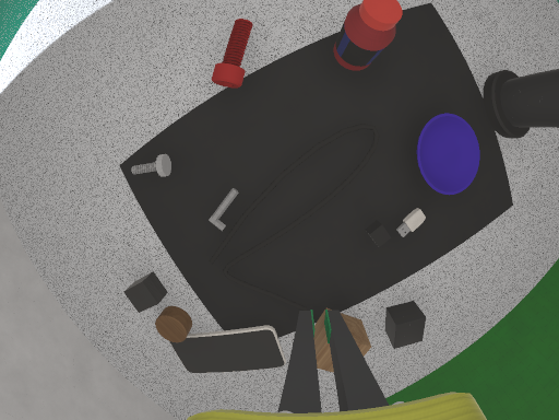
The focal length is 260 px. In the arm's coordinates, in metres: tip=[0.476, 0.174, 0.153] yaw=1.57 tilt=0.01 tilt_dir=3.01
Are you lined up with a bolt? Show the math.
Bolt: pixel (161, 166)
Going straight down, the gripper lands at: (305, 236)
Offset right in the picture ≈ -0.149 m
Offset up in the picture ≈ 0.078 m
Picture right, in the arm's axes = (cos(yaw), sin(yaw)) = (cos(1.57), sin(1.57)) = (0.001, 1.000)
Picture up, in the arm's axes = (-sin(yaw), cos(yaw)) = (-1.000, 0.001)
Move = offset right × picture right + offset up × picture up = -0.149 × (0.001, 1.000) + 0.078 × (-1.000, 0.001) = (-0.078, -0.149) m
Target = tip + move = (0.476, 0.174) + (-0.078, -0.149) = (0.398, 0.025) m
Distance to move = √((-0.078)² + (-0.149)²) = 0.168 m
Lined up (within 0.02 m)? 0.168 ≥ 0.02, so no
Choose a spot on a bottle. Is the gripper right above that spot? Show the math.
Bottle: pixel (367, 33)
Going straight down, the gripper lands at: (305, 236)
Offset right in the picture ≈ 0.043 m
Offset up in the picture ≈ 0.185 m
Picture right, in the arm's axes = (cos(yaw), sin(yaw)) = (cos(1.57), sin(1.57)) = (0.001, 1.000)
Picture up, in the arm's axes = (-sin(yaw), cos(yaw)) = (-1.000, 0.001)
Move = offset right × picture right + offset up × picture up = 0.043 × (0.001, 1.000) + 0.185 × (-1.000, 0.001) = (-0.185, 0.043) m
Target = tip + move = (0.476, 0.174) + (-0.185, 0.043) = (0.291, 0.217) m
Distance to move = √((-0.185)² + 0.043²) = 0.190 m
Lined up (within 0.02 m)? 0.190 ≥ 0.02, so no
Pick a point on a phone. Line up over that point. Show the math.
Phone: pixel (230, 350)
Going straight down, the gripper lands at: (305, 236)
Offset right in the picture ≈ -0.094 m
Offset up in the picture ≈ -0.165 m
Picture right, in the arm's axes = (cos(yaw), sin(yaw)) = (cos(1.57), sin(1.57)) = (0.001, 1.000)
Picture up, in the arm's axes = (-sin(yaw), cos(yaw)) = (-1.000, 0.001)
Move = offset right × picture right + offset up × picture up = -0.094 × (0.001, 1.000) + (-0.165) × (-1.000, 0.001) = (0.165, -0.094) m
Target = tip + move = (0.476, 0.174) + (0.165, -0.094) = (0.641, 0.080) m
Distance to move = √(0.165² + (-0.094)²) = 0.190 m
Lined up to begin with (within 0.02 m)? 0.190 ≥ 0.02, so no
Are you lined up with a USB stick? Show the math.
USB stick: pixel (412, 222)
Going straight down, the gripper lands at: (305, 236)
Offset right in the picture ≈ 0.119 m
Offset up in the picture ≈ 0.018 m
Picture right, in the arm's axes = (cos(yaw), sin(yaw)) = (cos(1.57), sin(1.57)) = (0.001, 1.000)
Picture up, in the arm's axes = (-sin(yaw), cos(yaw)) = (-1.000, 0.001)
Move = offset right × picture right + offset up × picture up = 0.119 × (0.001, 1.000) + 0.018 × (-1.000, 0.001) = (-0.018, 0.119) m
Target = tip + move = (0.476, 0.174) + (-0.018, 0.119) = (0.458, 0.293) m
Distance to move = √((-0.018)² + 0.119²) = 0.120 m
Lined up (within 0.02 m)? 0.120 ≥ 0.02, so no
